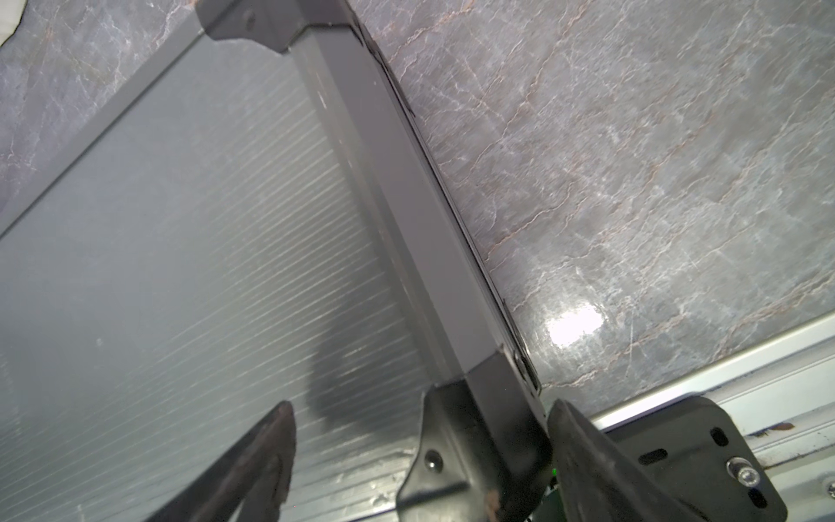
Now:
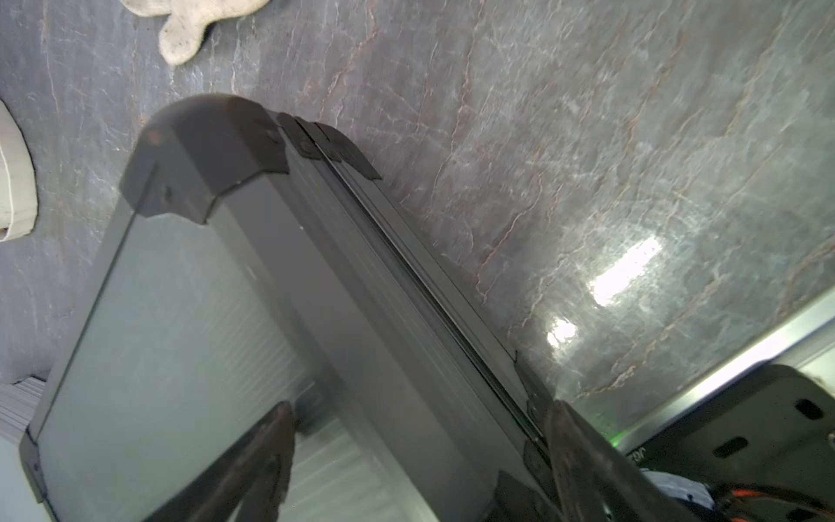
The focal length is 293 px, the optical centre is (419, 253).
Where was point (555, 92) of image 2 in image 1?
[604, 120]
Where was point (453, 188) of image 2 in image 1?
[493, 168]
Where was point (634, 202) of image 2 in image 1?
[638, 232]
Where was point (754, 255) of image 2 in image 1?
[712, 303]
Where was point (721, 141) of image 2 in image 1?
[715, 206]
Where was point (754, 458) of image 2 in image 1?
[666, 471]
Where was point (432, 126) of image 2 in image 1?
[493, 108]
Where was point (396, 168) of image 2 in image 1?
[447, 132]
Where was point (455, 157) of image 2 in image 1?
[504, 143]
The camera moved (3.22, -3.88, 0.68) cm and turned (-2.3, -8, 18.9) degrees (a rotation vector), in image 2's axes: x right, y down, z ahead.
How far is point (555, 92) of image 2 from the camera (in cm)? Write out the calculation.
In image 1: (604, 120)
Lens distortion: small, but non-square pixels can throw off triangulation
Depth ≈ 14.4 cm
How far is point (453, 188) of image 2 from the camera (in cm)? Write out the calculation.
In image 1: (493, 168)
Lens distortion: small
With the camera's turn undone = (493, 168) rotated by (2.3, 8, -18.9) degrees = (503, 124)
Shift in y = 124 - 188 = -64 px
Pixels from centre = 124 - 253 = -129 px
Depth = (focal length · move down - pixels from centre · move ahead) / shift = (293 · (-3.88) - (-129) · 0.68) / (-64) = (-1136.84 - (-87.72)) / (-64) = -1049.12 / (-64) = 16.4 cm
